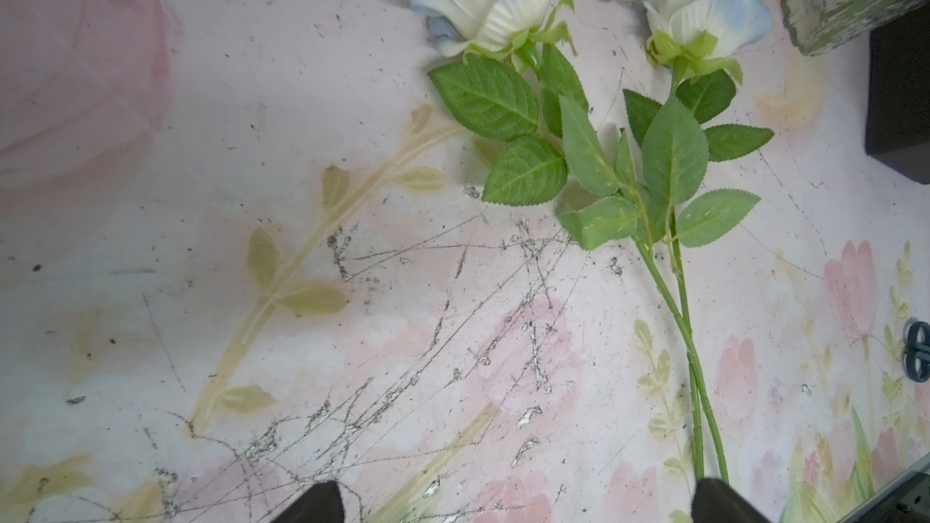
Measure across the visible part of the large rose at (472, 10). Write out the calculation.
Physical size ≈ 6.5 cm
Edges: (415, 10), (546, 10)
Size in the image = 546 − 415 = 131 px
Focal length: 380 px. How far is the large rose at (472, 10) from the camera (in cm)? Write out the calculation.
Distance from the camera = focal length × physical size ÷ size in the image = 380 × 6.5 ÷ 131 = 18.9 cm
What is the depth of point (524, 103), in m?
0.207
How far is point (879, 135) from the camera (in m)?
0.405
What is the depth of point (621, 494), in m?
0.259
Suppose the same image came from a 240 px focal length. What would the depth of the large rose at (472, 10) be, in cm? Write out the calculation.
Distance from the camera = focal length × physical size ÷ size in the image = 240 × 6.5 ÷ 131 = 11.9 cm
